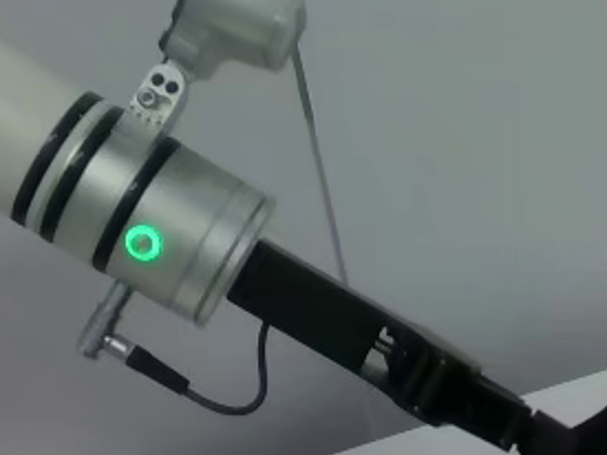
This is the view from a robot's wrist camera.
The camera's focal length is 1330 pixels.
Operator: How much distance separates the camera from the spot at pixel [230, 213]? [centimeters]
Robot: about 47.2 centimeters
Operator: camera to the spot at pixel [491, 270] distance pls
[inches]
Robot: about 32.3 inches
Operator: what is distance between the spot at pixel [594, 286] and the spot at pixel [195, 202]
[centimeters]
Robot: about 43.1 centimeters
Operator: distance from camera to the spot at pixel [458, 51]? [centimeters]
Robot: about 78.5 centimeters
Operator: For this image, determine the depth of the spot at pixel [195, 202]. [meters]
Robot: about 0.470 meters
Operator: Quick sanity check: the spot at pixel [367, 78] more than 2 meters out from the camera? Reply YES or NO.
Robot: NO
